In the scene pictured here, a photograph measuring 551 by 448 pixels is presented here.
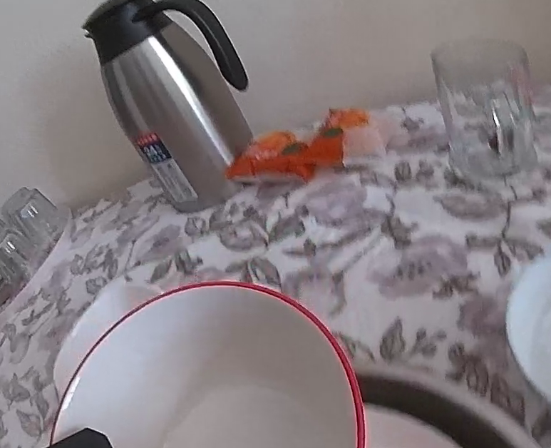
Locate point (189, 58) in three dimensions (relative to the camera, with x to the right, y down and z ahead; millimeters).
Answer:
(-95, -185, 451)

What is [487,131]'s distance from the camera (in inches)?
12.78

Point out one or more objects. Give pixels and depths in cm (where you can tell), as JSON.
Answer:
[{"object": "glass mug", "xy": [487, 105]}, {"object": "plate", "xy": [505, 434], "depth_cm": 14.6}]

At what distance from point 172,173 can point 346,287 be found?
25.7 cm

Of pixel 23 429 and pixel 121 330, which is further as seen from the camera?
pixel 23 429

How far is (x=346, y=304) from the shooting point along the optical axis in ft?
1.043

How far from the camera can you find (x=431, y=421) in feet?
0.550

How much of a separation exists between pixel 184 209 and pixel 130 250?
8.6 centimetres

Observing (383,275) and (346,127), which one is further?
(346,127)

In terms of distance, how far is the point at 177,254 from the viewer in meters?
0.465

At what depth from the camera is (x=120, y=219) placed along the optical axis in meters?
0.615

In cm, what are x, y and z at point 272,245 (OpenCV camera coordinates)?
(-0.3, 2.0, 40.3)

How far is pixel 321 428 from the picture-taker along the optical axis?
0.140 metres

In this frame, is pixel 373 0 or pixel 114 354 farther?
pixel 373 0

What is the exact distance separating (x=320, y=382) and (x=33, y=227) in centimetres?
63.4

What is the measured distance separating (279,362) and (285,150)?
0.336 metres

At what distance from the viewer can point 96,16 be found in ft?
1.315

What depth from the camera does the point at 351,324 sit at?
0.302 m
